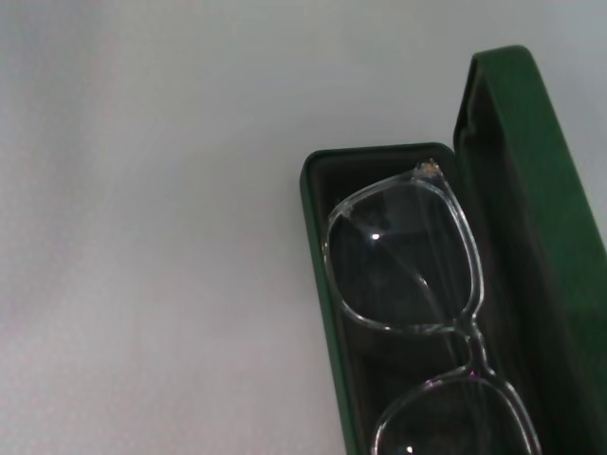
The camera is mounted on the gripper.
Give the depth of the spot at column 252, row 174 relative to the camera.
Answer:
Approximately 23.8 cm.
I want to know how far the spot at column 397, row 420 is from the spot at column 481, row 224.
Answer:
Approximately 7.7 cm.
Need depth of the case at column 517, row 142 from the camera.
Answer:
Approximately 17.1 cm.
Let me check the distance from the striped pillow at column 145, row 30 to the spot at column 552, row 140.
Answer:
I don't see a striped pillow.
